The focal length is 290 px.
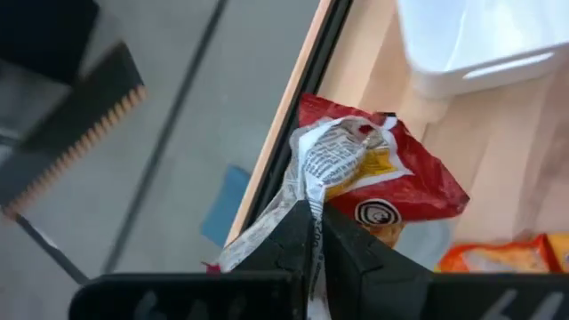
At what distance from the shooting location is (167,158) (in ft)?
4.994

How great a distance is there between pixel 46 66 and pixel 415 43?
2.233m

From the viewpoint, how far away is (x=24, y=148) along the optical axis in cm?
203.8

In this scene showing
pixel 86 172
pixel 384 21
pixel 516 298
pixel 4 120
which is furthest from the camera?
pixel 4 120

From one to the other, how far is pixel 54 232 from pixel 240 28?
168.2 cm

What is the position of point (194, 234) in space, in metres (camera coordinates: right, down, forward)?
(-0.447, 0.345, 1.385)

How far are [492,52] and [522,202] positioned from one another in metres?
0.136

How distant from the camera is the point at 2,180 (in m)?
2.077

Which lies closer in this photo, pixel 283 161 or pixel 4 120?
pixel 283 161

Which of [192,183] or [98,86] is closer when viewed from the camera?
[192,183]

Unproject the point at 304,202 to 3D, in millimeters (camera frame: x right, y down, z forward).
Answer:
(6, 14, 103)

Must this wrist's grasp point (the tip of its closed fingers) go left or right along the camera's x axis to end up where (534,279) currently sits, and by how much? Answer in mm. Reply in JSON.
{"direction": "right", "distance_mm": 20}

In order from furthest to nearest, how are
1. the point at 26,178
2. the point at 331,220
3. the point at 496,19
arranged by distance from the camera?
the point at 26,178 → the point at 496,19 → the point at 331,220

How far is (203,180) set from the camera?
1.416 m

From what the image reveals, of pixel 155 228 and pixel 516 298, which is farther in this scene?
pixel 155 228

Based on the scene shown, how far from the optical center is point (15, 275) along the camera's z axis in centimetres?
184.5

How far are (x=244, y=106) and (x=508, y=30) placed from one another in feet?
4.115

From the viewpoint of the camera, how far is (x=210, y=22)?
1562mm

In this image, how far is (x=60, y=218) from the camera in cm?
178.0

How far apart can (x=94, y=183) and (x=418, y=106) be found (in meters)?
1.917

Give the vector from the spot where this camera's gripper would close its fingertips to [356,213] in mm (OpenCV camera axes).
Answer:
(16, 0, 1)

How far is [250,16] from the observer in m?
1.463

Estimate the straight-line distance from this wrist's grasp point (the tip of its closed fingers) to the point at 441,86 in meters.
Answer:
0.206

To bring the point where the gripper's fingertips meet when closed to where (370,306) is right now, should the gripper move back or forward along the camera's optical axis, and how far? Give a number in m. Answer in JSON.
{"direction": "back", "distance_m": 0.056}

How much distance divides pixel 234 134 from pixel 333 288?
134.6cm

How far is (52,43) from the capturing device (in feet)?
5.694

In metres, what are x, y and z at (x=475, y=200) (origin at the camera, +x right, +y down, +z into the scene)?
(0.174, 0.035, 0.264)
